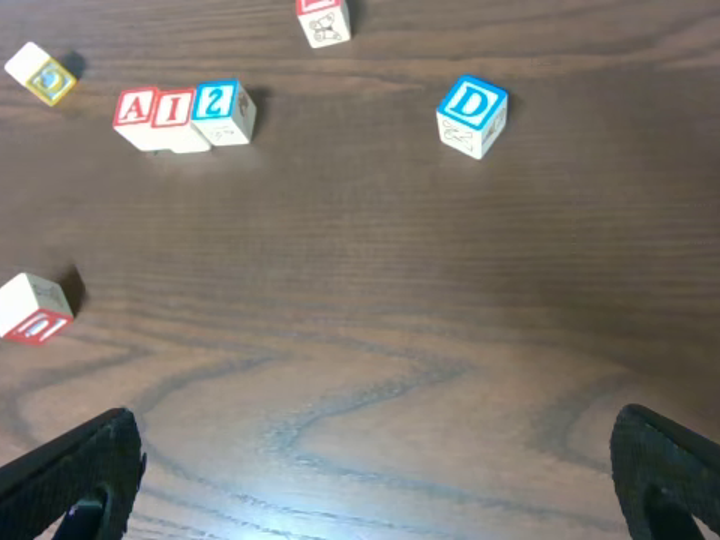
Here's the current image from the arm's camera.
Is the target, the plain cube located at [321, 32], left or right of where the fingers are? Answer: left
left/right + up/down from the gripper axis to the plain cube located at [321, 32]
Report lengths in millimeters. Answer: left: 35 millimeters, up: 80 millimeters
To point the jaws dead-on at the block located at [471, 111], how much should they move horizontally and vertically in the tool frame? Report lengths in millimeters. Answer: right: 56 millimeters, up: 38 millimeters
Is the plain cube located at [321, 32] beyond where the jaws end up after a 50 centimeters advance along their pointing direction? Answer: no
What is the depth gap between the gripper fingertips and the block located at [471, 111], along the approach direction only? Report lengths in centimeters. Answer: 21.1 centimeters
